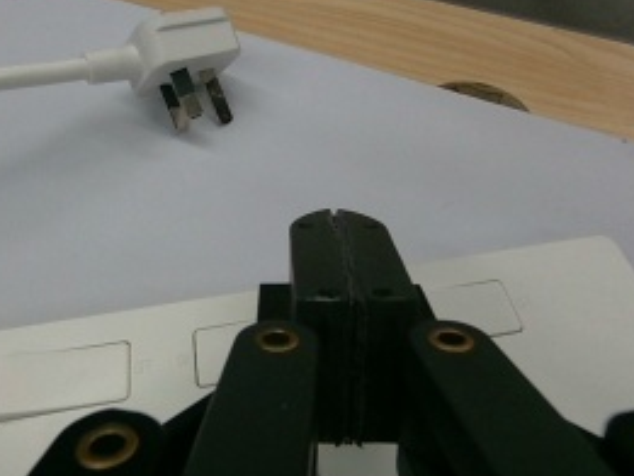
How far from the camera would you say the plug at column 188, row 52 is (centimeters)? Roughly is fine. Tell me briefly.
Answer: Close to 17cm.
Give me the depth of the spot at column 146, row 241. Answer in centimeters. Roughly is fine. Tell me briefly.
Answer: Roughly 16cm.
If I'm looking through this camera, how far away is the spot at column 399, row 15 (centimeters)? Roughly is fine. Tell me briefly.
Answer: Somewhere near 28cm.
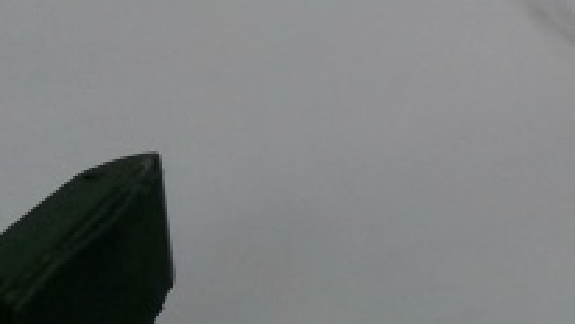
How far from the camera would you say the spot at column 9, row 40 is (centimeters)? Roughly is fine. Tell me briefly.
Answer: Close to 30cm.
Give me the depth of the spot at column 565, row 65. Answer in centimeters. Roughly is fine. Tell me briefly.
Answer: Roughly 30cm.
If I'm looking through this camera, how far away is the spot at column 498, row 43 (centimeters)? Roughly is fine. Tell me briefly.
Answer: Somewhere near 32cm.
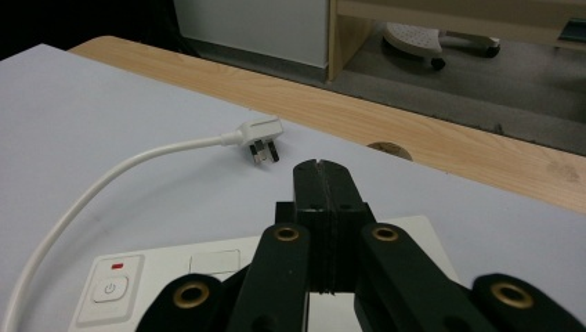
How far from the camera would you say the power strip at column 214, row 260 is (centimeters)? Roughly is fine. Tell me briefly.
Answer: Close to 18cm.
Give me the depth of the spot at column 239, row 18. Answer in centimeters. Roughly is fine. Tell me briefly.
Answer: Roughly 152cm.
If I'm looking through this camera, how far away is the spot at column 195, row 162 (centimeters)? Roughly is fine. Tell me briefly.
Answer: Somewhere near 27cm.
